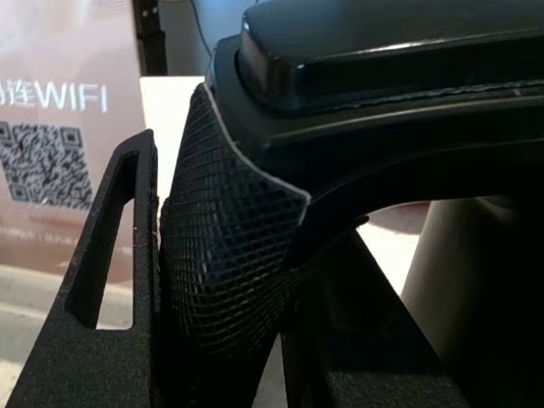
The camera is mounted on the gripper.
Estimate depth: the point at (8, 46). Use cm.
20.4 centimeters

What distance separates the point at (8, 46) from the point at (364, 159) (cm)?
17.8 centimeters

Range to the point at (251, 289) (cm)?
8.9 centimeters

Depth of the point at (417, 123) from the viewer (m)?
0.077 meters

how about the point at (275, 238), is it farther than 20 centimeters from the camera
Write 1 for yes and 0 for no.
0

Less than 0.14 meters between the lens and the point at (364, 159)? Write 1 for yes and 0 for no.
1

